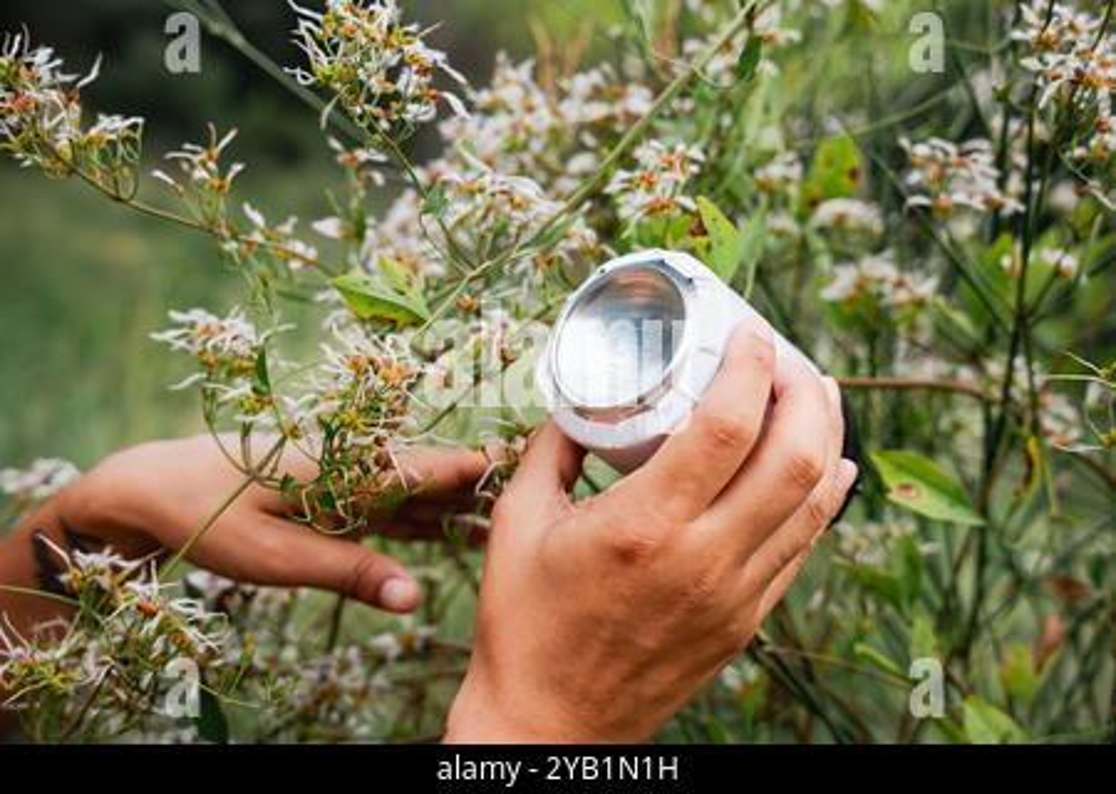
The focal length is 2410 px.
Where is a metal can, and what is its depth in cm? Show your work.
Pixel: (638, 353)
Opposite edges: (564, 430), (713, 274)
Size in the image = sqrt((713 - 564)**2 + (430 - 274)**2) = 216 px
Actual size ~ 6.6 cm
Depth = focal length * actual size / size in the image = 2410 * 6.6 / 216 = 73.6 cm
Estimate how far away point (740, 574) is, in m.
0.719
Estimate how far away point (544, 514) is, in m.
0.740
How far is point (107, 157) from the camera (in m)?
0.790
